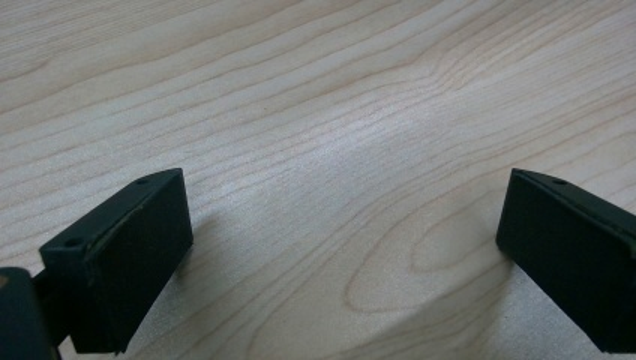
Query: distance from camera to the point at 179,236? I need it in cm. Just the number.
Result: 8.4
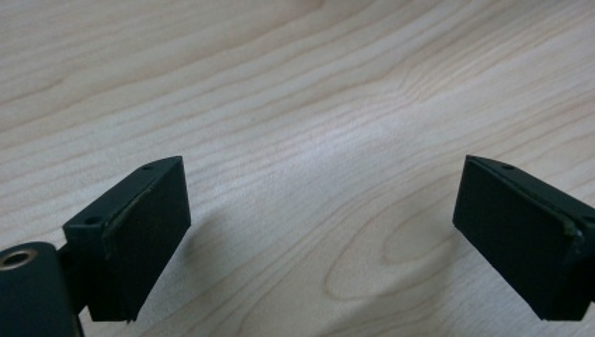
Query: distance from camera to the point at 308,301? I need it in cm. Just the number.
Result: 11.6
